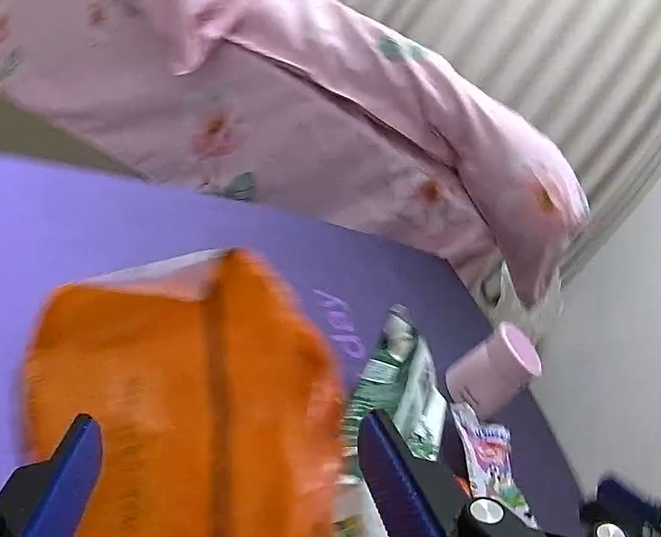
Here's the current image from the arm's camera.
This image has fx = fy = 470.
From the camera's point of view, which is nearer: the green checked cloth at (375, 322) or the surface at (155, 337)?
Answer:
No green checked cloth in this image.
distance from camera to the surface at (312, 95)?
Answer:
About 23.3 inches.
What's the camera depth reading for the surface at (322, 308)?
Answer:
About 13.3 inches.
